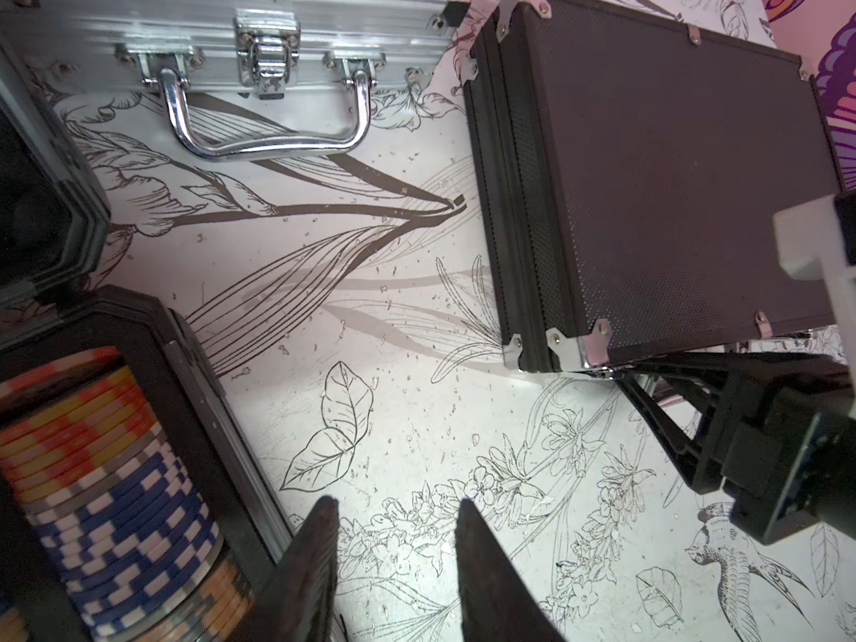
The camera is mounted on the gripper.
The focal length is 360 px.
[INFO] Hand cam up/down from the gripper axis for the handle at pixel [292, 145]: up
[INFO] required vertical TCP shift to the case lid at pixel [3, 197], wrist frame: up 0.067 metres
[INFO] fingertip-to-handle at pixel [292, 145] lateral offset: left 0.058 metres
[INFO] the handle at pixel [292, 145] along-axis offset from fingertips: 0.154 metres
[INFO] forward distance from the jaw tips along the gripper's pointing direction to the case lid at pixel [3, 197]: 0.059 metres
